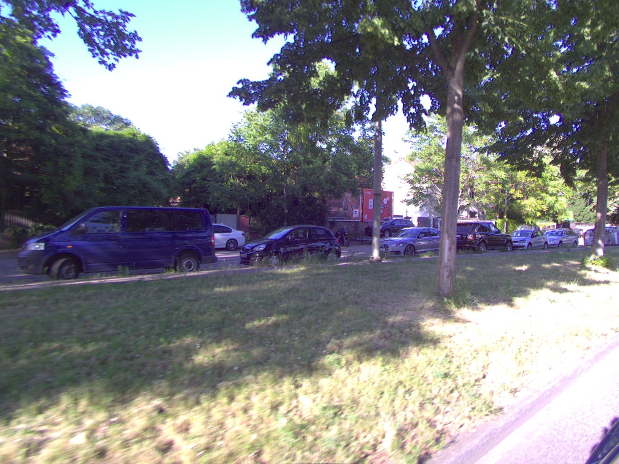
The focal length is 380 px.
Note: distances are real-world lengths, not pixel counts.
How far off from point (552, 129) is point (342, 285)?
12809 mm

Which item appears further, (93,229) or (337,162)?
(337,162)

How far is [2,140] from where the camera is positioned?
54.7 ft

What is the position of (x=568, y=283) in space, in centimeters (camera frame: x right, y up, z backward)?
(614, -117, -891)

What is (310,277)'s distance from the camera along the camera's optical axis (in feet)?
26.5

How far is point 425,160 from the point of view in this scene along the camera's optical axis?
136 ft

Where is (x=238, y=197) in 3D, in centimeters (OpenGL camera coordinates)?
(-453, 211, -2467)

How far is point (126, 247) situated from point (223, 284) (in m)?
4.37

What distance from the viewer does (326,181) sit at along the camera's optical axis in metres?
23.0

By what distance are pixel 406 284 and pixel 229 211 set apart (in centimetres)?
1962

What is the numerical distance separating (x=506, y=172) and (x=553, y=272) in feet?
129

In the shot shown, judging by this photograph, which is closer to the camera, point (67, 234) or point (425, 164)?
point (67, 234)

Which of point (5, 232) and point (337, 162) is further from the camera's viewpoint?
point (337, 162)

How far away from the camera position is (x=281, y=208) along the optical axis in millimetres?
27567

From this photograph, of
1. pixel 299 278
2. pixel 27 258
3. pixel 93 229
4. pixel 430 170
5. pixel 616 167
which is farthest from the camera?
pixel 430 170

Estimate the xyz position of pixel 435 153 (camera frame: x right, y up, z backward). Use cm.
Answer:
(1301, 774, -3893)

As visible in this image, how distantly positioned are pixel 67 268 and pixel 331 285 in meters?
6.65

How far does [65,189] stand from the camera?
1757 cm

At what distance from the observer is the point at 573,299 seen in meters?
6.64

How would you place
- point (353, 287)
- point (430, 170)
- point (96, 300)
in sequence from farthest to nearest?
point (430, 170)
point (353, 287)
point (96, 300)

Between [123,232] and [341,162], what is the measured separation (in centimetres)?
1671

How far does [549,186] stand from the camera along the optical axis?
4927 centimetres

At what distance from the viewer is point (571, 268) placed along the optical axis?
11.3m
